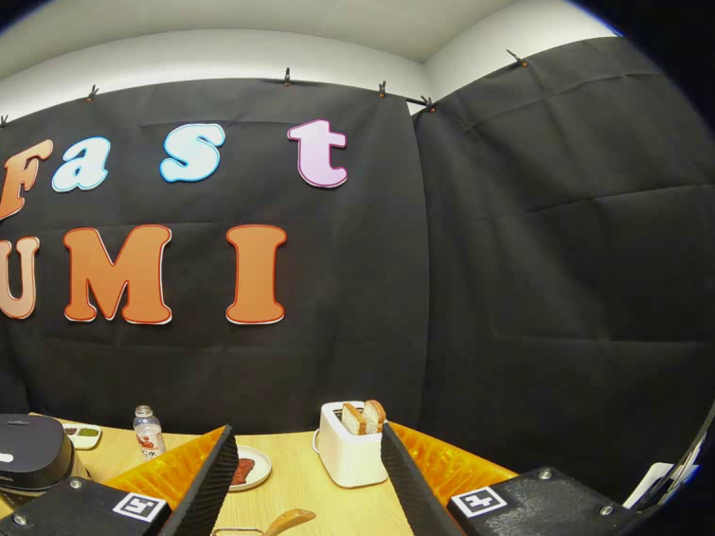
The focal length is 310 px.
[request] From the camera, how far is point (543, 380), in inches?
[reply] about 24.1 inches
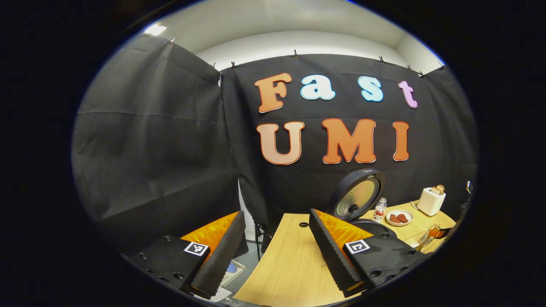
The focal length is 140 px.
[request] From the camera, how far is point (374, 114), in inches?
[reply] about 26.8 inches
